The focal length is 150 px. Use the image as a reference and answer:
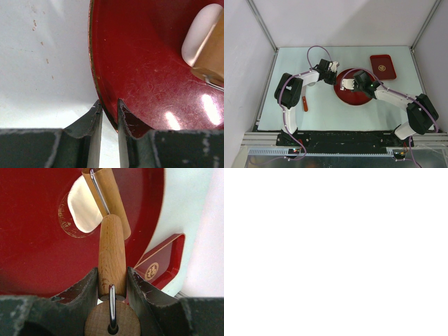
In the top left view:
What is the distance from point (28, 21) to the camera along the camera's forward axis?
0.118 metres

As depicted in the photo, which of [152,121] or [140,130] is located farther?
[152,121]

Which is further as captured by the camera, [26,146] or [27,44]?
[27,44]

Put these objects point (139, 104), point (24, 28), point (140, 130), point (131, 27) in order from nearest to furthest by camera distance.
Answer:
1. point (140, 130)
2. point (24, 28)
3. point (131, 27)
4. point (139, 104)

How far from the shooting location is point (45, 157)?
0.030 metres

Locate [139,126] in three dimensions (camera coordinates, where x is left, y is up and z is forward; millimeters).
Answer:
(-15, -23, 82)

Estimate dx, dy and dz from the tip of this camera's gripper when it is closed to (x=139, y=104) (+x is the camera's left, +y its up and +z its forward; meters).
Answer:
(-0.031, -0.002, 0.013)

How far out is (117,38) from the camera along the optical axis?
0.448 feet

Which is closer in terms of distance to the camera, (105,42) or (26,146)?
(26,146)

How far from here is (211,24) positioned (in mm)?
137

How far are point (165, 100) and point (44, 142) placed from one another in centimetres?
15.9

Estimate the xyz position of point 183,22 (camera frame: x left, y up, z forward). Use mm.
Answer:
(-74, 63, 154)

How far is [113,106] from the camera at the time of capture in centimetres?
15.4

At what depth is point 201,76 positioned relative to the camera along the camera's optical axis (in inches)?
6.20

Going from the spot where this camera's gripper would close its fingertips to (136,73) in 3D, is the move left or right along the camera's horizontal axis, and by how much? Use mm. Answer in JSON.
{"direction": "right", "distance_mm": 27}

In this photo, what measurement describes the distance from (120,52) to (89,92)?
0.048 m

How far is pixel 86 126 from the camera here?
82mm

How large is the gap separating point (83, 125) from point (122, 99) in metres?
0.075

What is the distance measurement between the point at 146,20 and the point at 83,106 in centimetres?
10.2

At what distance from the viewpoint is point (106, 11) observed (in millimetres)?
128

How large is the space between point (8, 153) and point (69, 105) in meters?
0.116

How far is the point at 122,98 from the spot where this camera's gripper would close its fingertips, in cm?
1.5

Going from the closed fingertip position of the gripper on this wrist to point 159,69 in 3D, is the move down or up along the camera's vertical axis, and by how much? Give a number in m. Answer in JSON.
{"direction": "up", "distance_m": 0.034}

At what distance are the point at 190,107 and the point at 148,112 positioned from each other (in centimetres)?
5.9

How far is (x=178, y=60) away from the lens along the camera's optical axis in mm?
164

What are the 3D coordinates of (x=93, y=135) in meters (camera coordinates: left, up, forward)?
(0.008, -0.023, 0.068)

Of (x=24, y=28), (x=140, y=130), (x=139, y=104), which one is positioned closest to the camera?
(x=140, y=130)
